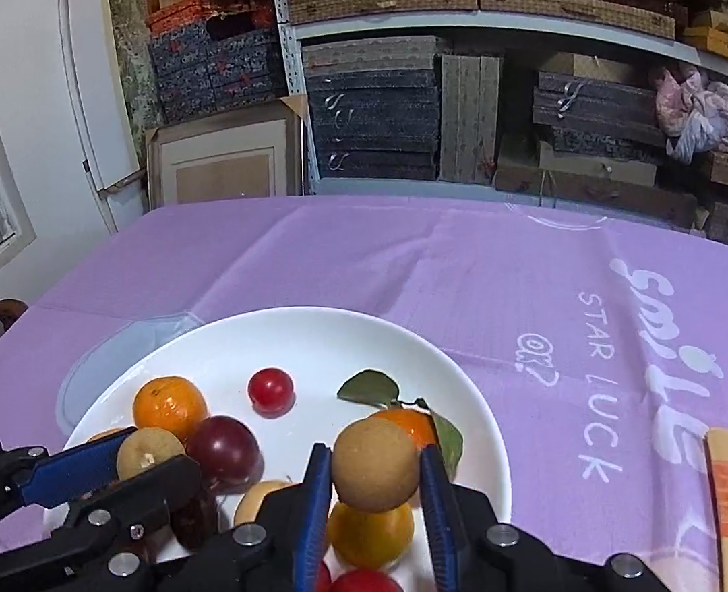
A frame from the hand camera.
Depth ordering question: pixel 240,15 in front of pixel 46,439 relative to the camera?
no
Let me know the depth of pixel 474,468. Give it in centimetres.
18.1cm
Tell me which of pixel 199,496 and pixel 484,58 is more distant from the lens.
pixel 484,58
What's the depth to pixel 399,166 (centimetres)?
122.7cm
